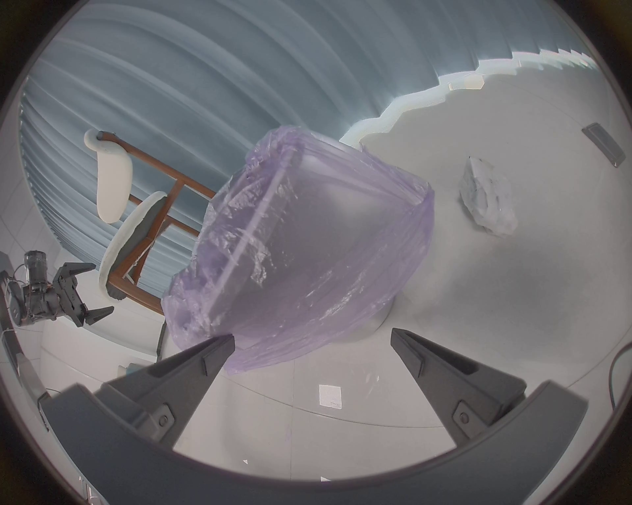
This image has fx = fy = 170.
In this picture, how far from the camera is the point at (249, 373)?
375 mm
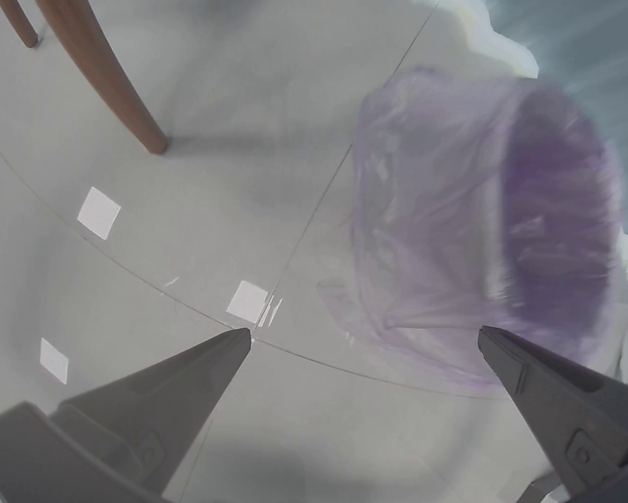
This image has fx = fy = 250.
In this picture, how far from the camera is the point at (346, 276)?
330 mm
